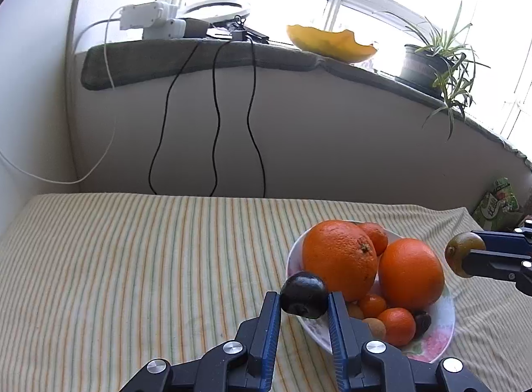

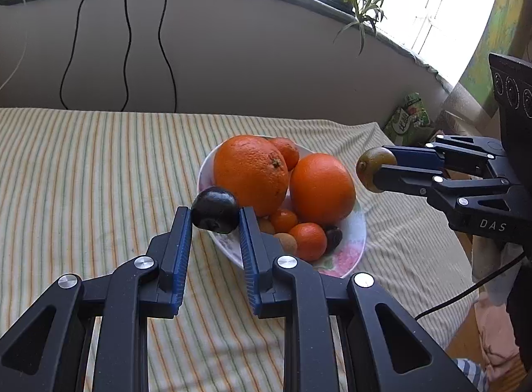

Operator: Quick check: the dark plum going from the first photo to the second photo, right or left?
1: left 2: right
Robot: 1
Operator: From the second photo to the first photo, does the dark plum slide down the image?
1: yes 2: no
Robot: 1
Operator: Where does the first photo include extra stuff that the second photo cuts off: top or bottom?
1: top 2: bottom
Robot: 1
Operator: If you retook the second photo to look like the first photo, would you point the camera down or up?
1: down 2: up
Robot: 2
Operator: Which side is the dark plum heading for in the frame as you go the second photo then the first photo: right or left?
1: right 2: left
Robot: 1
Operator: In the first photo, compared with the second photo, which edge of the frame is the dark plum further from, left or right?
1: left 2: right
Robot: 1
